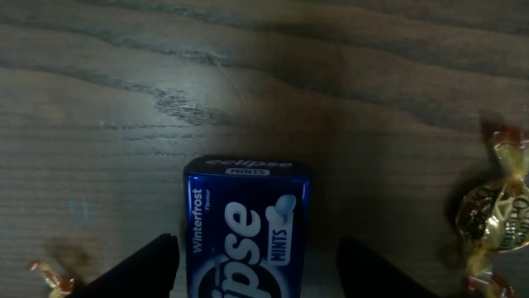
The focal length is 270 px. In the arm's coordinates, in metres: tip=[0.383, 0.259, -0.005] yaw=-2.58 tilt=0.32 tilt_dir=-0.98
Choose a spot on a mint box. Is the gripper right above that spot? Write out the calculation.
Mint box: at (246, 223)
Going straight down, the gripper lands at: (263, 234)
Gap right in the image ≈ -0.006 m
Gap up in the image ≈ 0.012 m
Image right, in the arm's axes = (cos(yaw), sin(yaw)) = (cos(-2.58), sin(-2.58)) = (-0.846, -0.533)
Image up, in the arm's axes = (-sin(yaw), cos(yaw)) = (0.533, -0.846)
Move = gap right × image right + gap up × image up = -0.006 × (-0.846, -0.533) + 0.012 × (0.533, -0.846) = (0.011, -0.007) m
New position = tip + move = (0.383, 0.259) + (0.011, -0.007) = (0.394, 0.252) m
Distance to move = √(0.011² + (-0.007)²) = 0.013 m
Lined up (within 0.02 m)? 0.013 < 0.02, so yes
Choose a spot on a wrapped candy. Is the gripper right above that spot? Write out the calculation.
Wrapped candy: at (493, 211)
Going straight down, the gripper lands at: (263, 234)
Gap right in the image ≈ 0.077 m
Gap up in the image ≈ 0.013 m
Image right, in the arm's axes = (cos(yaw), sin(yaw)) = (cos(-2.58), sin(-2.58)) = (-0.846, -0.533)
Image up, in the arm's axes = (-sin(yaw), cos(yaw)) = (0.533, -0.846)
Move = gap right × image right + gap up × image up = 0.077 × (-0.846, -0.533) + 0.013 × (0.533, -0.846) = (-0.058, -0.052) m
New position = tip + move = (0.383, 0.259) + (-0.058, -0.052) = (0.325, 0.207) m
Distance to move = √((-0.058)² + (-0.052)²) = 0.078 m
Lined up (within 0.02 m)? 0.078 ≥ 0.02, so no
